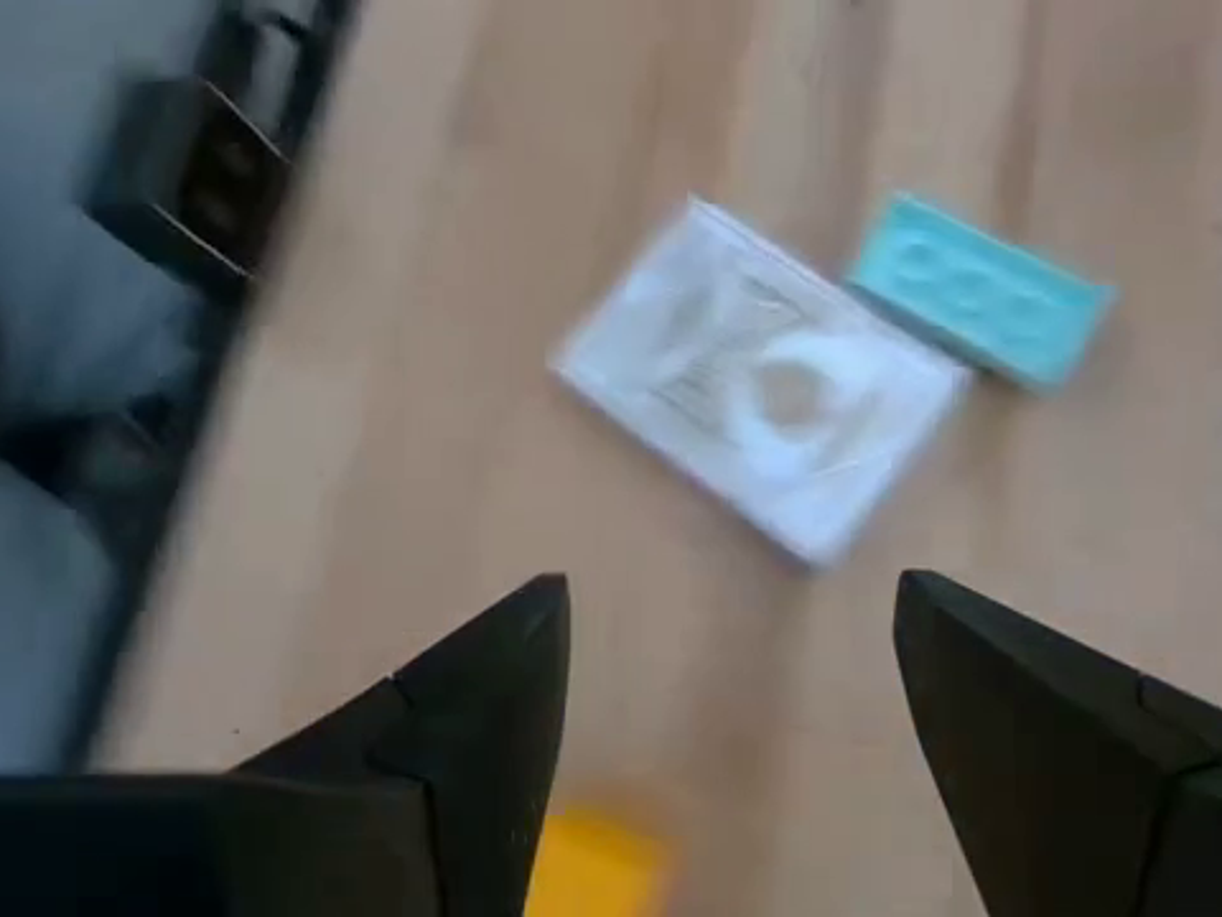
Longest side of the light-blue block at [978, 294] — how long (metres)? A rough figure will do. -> 0.06 metres
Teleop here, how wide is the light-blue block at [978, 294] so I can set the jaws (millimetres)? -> 33 millimetres
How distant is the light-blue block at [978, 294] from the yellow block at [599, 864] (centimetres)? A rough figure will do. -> 17 centimetres
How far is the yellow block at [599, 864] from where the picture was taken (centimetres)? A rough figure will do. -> 19 centimetres
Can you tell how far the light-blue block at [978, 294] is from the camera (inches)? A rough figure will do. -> 9 inches
